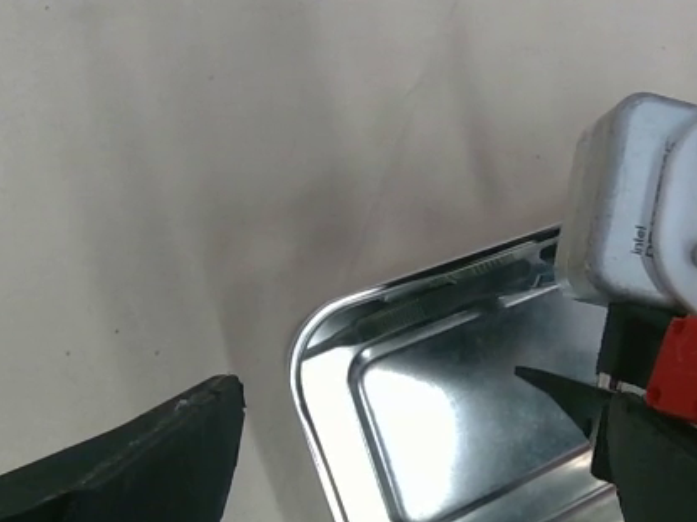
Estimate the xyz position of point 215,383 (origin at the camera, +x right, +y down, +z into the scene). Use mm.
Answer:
(-28, 26, 141)

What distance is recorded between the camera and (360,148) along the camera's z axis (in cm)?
29.4

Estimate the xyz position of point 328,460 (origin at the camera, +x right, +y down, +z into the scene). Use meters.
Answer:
(-0.009, 0.089, 0.287)

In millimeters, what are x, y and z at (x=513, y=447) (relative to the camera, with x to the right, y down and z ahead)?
(82, 93, 315)

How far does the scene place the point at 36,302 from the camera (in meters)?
0.26

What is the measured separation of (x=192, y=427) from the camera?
4.76 inches

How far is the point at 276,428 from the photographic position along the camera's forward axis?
0.921ft

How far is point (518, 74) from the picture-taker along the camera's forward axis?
0.32 m

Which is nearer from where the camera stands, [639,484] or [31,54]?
[639,484]

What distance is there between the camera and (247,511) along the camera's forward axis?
277 millimetres

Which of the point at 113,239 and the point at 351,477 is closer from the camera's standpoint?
the point at 113,239

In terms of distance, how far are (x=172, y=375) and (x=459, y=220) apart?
0.14 metres

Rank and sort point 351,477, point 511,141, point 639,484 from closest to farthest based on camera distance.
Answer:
point 639,484 → point 351,477 → point 511,141

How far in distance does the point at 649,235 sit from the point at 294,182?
0.19 meters

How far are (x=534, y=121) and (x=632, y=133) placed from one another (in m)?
0.21

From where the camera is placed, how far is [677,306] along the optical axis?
11.8cm

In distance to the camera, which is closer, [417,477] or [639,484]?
[639,484]

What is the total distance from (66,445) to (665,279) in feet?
0.75

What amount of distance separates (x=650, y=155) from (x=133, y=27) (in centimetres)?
21.4

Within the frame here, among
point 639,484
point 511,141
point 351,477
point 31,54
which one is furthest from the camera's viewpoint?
point 511,141

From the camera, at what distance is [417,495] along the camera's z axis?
300 mm

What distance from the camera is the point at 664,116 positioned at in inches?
4.74

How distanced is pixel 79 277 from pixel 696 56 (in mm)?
331
